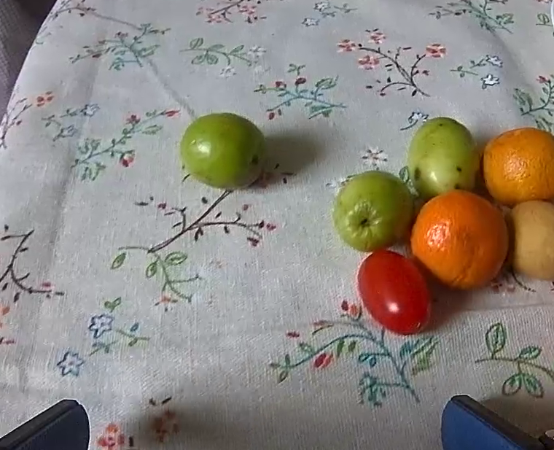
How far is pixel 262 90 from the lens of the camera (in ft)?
0.824

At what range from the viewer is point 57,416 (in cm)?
11.5

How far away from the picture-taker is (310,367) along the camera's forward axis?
16.2 cm

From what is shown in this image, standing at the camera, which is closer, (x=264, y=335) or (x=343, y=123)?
(x=264, y=335)

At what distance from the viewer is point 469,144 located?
18.9cm

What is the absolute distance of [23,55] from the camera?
0.451m

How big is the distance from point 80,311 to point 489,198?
0.155 meters

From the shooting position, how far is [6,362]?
0.556 feet

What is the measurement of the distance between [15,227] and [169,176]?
6.8 cm

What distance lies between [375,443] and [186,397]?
5.9 cm

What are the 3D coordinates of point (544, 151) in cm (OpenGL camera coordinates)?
(9.4, 2.8, -17.6)

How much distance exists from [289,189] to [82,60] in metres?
0.154

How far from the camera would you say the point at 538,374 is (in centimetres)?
15.4

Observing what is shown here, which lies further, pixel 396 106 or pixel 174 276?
pixel 396 106

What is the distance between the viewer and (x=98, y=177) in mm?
224

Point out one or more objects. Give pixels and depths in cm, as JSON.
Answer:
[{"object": "apples", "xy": [221, 151], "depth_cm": 19.6}]

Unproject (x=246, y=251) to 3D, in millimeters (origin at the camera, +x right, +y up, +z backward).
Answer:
(-11, -9, -194)

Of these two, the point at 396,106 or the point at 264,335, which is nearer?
the point at 264,335
